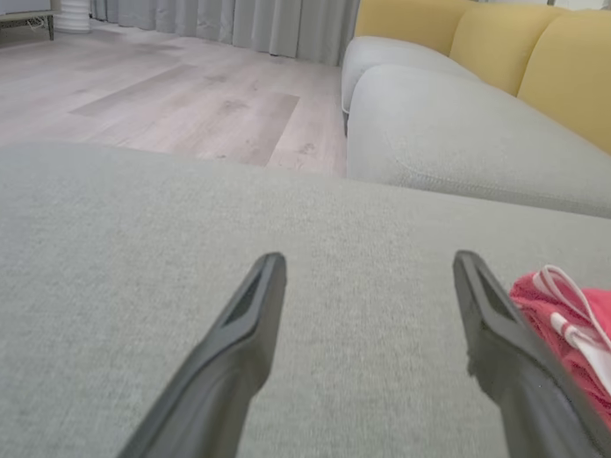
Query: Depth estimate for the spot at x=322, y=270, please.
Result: 0.285 m
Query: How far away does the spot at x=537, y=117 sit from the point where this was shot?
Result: 1.049 m
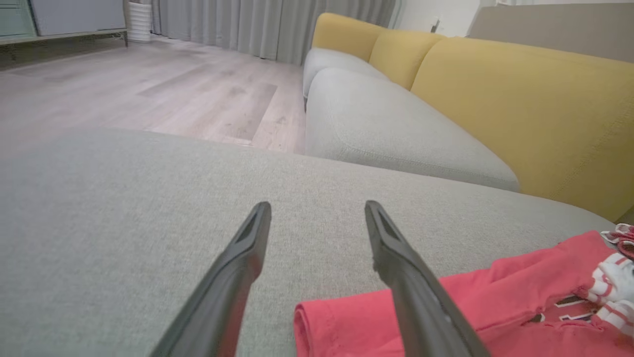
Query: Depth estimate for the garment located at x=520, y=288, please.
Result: 0.197 m
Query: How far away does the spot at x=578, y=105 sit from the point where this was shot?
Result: 0.576 m
